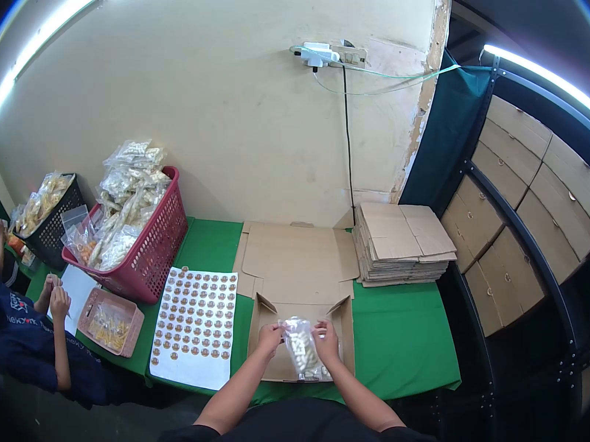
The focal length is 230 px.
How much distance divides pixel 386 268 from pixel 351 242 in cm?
25.4

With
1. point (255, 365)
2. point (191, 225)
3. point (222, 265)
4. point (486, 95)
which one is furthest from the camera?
point (191, 225)

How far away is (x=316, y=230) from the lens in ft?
3.535

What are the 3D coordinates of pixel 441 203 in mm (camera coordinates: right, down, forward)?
(672, -77, 879)

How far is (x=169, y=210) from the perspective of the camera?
30.92 inches

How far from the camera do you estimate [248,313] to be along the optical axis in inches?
29.78

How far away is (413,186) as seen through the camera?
878 millimetres

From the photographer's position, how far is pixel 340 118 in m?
0.707

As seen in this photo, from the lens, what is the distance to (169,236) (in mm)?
815

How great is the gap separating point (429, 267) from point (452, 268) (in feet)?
0.390

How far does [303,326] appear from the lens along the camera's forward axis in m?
0.609

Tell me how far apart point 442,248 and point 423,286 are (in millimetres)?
201

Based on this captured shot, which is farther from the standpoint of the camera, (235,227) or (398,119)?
(235,227)

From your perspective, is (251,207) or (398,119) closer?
(398,119)

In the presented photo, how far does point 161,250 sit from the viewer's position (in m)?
0.746

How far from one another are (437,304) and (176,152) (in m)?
1.268

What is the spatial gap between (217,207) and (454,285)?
3.714 ft

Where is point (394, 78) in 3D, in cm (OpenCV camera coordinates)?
(33.0, -47.3, 58.8)

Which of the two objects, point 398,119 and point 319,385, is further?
point 398,119

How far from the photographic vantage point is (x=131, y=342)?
580 millimetres

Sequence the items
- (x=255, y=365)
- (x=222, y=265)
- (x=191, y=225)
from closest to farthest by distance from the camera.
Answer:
1. (x=255, y=365)
2. (x=222, y=265)
3. (x=191, y=225)

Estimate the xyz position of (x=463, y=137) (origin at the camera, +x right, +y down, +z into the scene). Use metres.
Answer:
(0.648, -0.320, 0.651)

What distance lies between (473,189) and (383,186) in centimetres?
40.0
